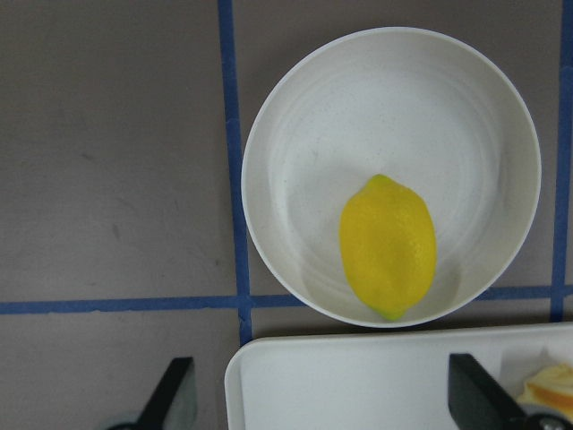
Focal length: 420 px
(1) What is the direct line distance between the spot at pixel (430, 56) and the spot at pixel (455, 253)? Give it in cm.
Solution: 13.9 cm.
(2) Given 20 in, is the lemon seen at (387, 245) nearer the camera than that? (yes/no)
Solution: Yes.
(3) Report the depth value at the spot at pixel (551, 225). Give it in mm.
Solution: 306 mm.
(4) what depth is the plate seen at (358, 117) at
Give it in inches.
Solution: 11.5 in.
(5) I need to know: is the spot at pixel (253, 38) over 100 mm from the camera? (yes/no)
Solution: Yes.
